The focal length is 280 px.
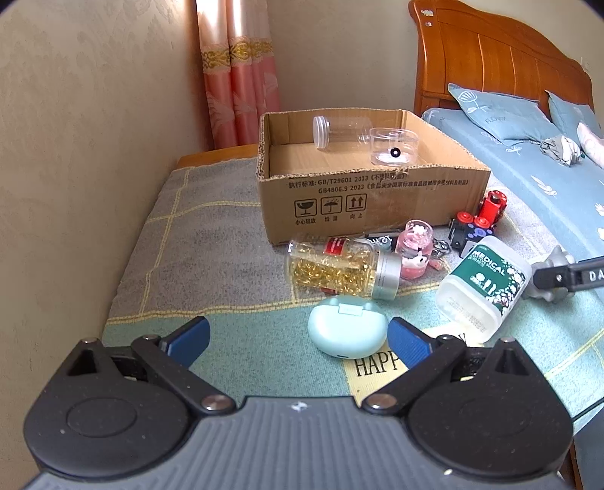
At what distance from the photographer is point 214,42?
19.76 inches

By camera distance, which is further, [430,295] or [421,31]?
[421,31]

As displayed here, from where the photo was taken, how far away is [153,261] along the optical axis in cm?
28.0

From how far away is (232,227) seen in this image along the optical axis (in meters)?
0.305

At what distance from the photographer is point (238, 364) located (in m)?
0.197

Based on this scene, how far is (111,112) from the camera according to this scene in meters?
0.252

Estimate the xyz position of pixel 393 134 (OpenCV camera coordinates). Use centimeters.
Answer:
(13.7, -17.4, 36.8)

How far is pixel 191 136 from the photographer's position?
57.7 cm

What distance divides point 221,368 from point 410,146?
0.365m

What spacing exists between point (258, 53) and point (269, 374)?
802mm

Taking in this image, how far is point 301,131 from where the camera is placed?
1.447 feet

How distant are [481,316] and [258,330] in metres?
0.176

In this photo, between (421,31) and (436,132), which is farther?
(421,31)

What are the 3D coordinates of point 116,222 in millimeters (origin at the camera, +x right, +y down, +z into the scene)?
(-211, -36, 275)

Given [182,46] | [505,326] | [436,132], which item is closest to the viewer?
[505,326]

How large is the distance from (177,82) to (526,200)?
95.8 cm

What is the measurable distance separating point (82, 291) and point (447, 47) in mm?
1558

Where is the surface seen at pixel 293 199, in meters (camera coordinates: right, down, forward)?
(-0.005, -0.049, 0.249)

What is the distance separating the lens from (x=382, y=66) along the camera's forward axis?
115.4 cm

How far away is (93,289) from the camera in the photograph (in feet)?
0.718

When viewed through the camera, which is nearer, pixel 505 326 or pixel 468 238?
pixel 505 326

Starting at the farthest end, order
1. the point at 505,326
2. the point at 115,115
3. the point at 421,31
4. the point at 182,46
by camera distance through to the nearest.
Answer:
the point at 421,31 → the point at 182,46 → the point at 115,115 → the point at 505,326

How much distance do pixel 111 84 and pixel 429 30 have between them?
1361mm
